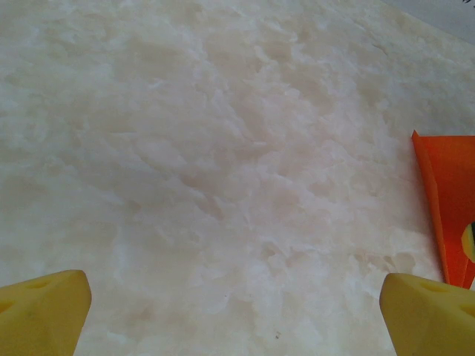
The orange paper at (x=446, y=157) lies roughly 0.372 m from the fingertips.
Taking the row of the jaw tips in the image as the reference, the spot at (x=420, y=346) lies below it.
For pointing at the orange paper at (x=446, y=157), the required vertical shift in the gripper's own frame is down.
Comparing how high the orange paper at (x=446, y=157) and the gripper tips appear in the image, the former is higher.
